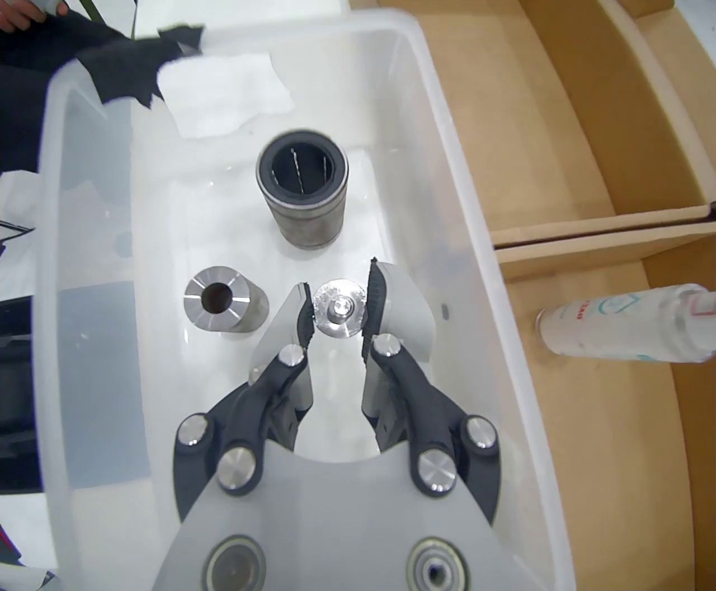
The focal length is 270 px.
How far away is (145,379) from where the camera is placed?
7.42 inches

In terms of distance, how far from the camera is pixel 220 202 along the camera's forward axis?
8.49 inches

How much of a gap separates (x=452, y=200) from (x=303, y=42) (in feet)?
0.385

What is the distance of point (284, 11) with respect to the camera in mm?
260

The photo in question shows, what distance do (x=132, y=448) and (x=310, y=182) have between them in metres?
0.227

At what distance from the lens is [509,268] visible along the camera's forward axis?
161 mm

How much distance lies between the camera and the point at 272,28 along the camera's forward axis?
0.133 m

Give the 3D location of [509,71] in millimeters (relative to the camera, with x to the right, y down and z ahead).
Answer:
(162, -211, 251)

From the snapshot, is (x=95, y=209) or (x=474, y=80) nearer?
(x=95, y=209)

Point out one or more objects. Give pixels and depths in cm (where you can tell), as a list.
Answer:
- bearing (302, 190)
- white bottle (621, 330): 13.7 cm
- steel sleeve (224, 299): 16.0 cm
- clear bin (464, 184)
- small metal disc (339, 308)

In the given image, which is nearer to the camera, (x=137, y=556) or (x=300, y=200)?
(x=300, y=200)

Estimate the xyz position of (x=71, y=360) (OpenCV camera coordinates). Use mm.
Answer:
(-120, 34, 109)

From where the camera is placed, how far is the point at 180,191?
0.708ft

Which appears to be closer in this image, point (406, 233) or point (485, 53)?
point (406, 233)

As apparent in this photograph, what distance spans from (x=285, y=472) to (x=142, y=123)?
0.214 m

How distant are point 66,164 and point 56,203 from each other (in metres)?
0.024

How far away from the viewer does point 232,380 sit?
0.191 metres

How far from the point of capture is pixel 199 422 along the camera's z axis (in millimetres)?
69
